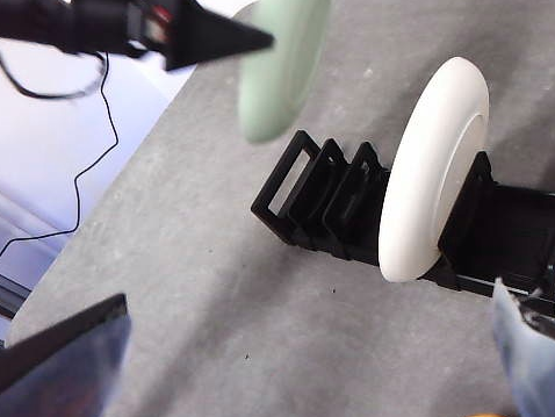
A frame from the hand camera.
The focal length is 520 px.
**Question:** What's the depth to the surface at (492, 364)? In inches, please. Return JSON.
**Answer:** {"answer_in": 17.1}

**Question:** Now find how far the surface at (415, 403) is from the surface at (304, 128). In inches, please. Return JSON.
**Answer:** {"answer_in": 17.0}

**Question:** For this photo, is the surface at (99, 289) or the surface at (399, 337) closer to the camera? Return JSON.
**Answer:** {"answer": "surface at (399, 337)"}

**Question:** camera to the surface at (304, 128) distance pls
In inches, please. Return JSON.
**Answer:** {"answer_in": 30.0}

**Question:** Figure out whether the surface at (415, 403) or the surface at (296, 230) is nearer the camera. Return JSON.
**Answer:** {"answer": "surface at (415, 403)"}

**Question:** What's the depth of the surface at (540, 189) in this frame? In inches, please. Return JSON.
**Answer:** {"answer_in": 18.8}

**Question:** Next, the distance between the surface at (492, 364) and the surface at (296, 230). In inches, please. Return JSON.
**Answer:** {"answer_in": 10.1}

